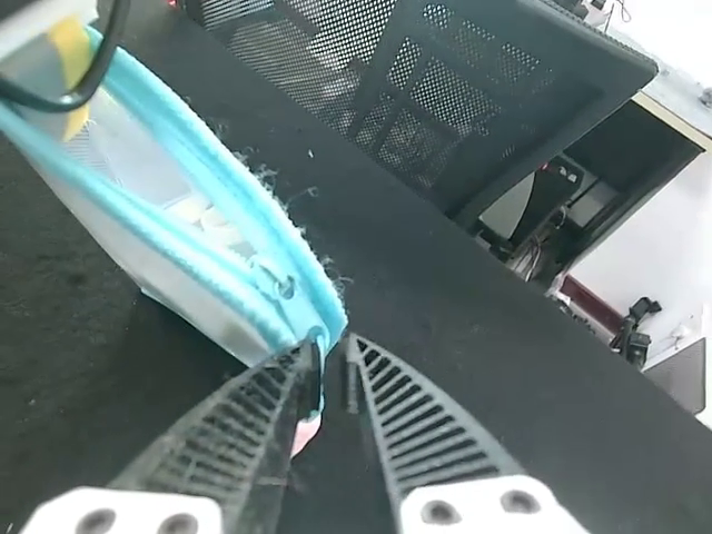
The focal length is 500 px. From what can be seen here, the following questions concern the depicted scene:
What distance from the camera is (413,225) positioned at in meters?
0.45

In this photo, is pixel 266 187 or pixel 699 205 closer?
pixel 266 187

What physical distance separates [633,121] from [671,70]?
7.99 inches

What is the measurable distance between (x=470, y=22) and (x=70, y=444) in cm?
39.2

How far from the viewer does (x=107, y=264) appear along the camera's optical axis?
30.5 cm

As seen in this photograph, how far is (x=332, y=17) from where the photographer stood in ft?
1.60

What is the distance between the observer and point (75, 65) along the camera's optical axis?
0.423ft

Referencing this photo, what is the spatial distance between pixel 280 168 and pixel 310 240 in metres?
0.08

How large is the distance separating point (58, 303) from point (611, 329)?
160.4 cm

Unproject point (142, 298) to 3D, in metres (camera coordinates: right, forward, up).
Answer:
(-0.123, 0.299, -0.023)

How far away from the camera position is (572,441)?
14.24 inches

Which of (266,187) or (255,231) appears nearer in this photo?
(255,231)

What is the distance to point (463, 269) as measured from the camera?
0.44 metres

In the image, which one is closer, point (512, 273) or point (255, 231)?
point (255, 231)

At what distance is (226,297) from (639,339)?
144.1 centimetres

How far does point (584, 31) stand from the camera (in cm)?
36.2

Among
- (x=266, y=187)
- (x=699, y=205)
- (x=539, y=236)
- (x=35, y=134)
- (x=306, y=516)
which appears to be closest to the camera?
(x=35, y=134)

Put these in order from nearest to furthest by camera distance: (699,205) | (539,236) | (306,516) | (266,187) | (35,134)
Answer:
(35,134), (306,516), (266,187), (699,205), (539,236)

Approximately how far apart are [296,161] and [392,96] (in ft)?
0.42

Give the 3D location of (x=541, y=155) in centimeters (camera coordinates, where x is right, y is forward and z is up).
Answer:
(16.6, 44.0, 9.2)

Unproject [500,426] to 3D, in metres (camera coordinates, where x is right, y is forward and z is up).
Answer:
(0.102, 0.345, -0.113)

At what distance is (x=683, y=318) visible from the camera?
4.439 ft

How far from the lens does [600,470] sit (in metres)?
0.35
